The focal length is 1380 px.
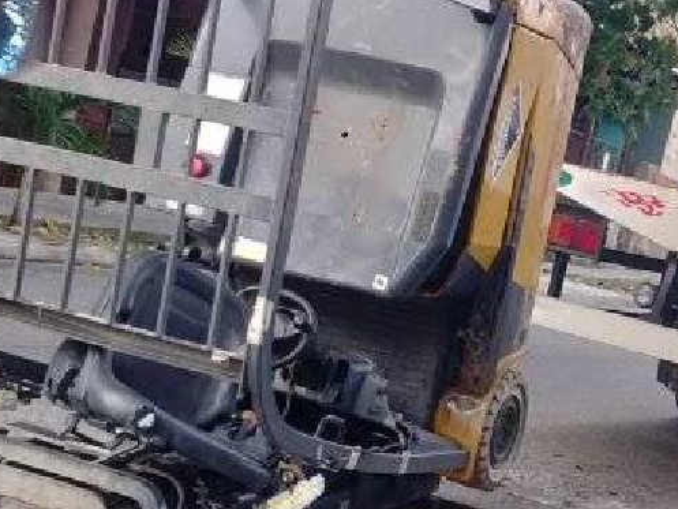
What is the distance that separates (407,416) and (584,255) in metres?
2.84

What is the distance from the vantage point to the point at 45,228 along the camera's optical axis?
11.1m

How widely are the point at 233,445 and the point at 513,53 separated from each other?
181 centimetres

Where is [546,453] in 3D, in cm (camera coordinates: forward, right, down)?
(763, 115, 111)

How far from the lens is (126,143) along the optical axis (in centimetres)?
1116

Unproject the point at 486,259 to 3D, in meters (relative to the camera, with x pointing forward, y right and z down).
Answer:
(5.19, 0.56, 0.02)

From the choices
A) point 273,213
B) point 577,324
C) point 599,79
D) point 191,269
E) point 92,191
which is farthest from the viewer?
point 599,79

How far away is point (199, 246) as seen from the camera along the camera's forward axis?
506 centimetres

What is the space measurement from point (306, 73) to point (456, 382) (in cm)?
212

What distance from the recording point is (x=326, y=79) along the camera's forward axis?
5196 millimetres

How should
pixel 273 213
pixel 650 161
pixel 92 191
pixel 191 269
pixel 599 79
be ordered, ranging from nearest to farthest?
pixel 273 213 → pixel 191 269 → pixel 92 191 → pixel 599 79 → pixel 650 161

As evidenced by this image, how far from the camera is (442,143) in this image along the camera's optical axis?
16.3ft

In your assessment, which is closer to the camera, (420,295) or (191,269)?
(191,269)

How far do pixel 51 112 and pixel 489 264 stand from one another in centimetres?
560

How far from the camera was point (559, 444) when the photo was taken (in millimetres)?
7994

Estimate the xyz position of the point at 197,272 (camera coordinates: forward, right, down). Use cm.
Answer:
(436, -44, 6)

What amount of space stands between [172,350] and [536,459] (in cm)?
399

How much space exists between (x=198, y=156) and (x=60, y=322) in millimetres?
1533

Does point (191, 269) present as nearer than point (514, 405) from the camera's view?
Yes

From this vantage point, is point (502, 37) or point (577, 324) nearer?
point (502, 37)

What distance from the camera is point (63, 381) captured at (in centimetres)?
401

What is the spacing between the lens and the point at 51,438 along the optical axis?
4.30 m

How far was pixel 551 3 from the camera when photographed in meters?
5.23
